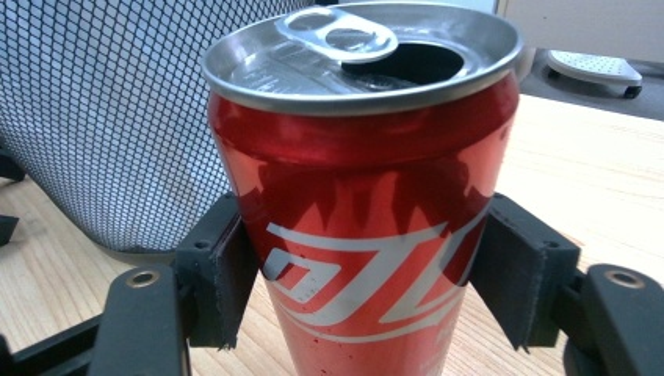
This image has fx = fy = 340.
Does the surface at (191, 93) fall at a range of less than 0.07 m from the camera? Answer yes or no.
No.
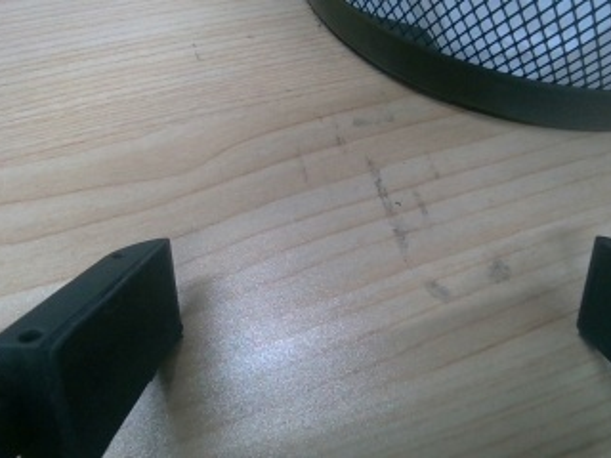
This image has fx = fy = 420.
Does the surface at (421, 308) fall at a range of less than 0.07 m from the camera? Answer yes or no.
No.
